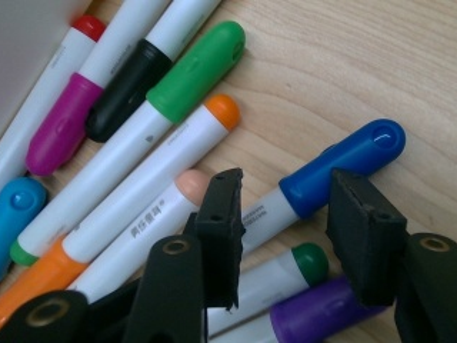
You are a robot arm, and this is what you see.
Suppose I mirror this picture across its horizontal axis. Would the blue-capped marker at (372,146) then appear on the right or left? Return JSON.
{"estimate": "right"}

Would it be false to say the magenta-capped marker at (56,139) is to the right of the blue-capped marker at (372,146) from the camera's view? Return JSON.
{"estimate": "yes"}

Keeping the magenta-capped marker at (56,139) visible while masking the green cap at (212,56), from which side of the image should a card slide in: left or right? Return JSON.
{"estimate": "right"}

